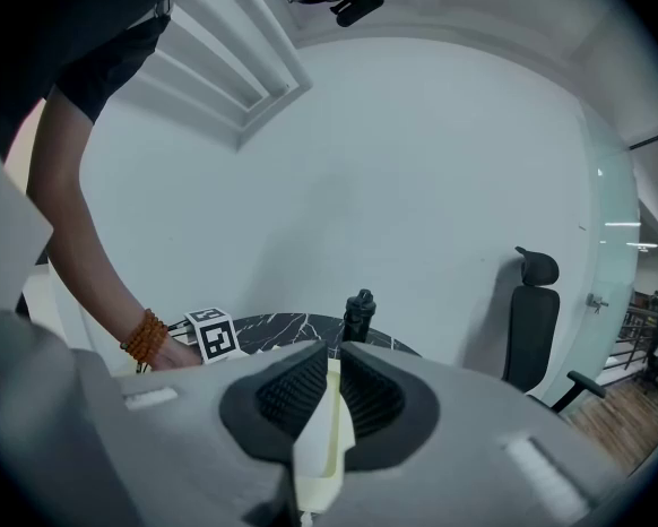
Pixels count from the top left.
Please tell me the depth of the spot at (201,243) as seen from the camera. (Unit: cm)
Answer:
94.8
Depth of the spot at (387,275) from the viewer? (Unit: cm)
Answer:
83.4
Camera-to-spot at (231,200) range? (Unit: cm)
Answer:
107.2
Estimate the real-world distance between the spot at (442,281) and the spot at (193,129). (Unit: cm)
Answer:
162.7
